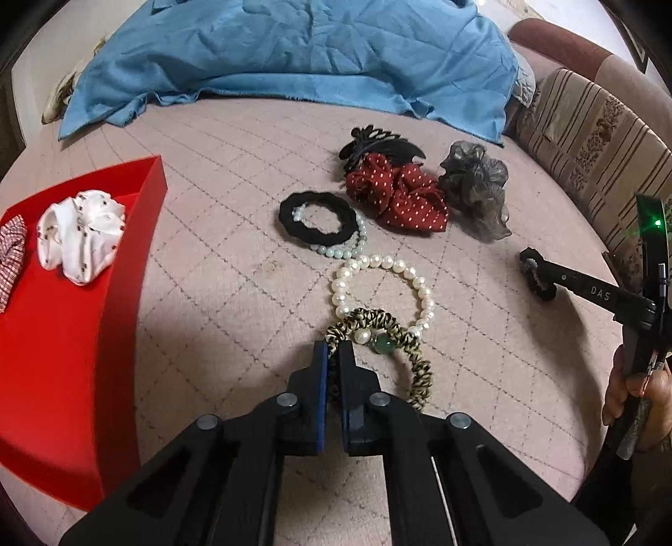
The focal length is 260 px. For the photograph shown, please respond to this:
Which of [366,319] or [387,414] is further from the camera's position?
[366,319]

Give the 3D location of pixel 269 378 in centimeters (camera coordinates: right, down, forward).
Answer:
(-3.2, 4.9, 12.0)

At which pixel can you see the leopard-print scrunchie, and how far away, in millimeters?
(414,370), 127 millimeters

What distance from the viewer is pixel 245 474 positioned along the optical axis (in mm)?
46

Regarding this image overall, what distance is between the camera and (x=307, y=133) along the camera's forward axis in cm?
27.0

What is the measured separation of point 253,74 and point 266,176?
30.5cm

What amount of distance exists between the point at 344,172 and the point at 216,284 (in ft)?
0.528

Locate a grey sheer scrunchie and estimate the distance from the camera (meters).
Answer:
(477, 187), 0.187 meters

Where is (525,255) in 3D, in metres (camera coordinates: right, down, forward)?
(0.200, -0.027, 0.214)

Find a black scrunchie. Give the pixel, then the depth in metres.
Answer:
(319, 219), 0.193 metres

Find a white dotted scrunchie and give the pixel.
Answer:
(80,235)

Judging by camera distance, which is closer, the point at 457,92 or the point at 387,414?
the point at 387,414

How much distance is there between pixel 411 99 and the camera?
1.394ft

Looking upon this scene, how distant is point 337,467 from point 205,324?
10.1 cm

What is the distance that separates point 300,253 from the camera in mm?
170

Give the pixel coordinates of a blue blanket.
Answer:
[294,51]

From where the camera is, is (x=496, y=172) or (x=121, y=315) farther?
(x=496, y=172)

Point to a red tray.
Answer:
(63, 357)

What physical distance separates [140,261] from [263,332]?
9.5 centimetres

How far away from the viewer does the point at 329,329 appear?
13.4cm

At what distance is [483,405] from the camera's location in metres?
0.126

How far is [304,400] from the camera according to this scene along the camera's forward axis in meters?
0.083

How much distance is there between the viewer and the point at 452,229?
220 mm
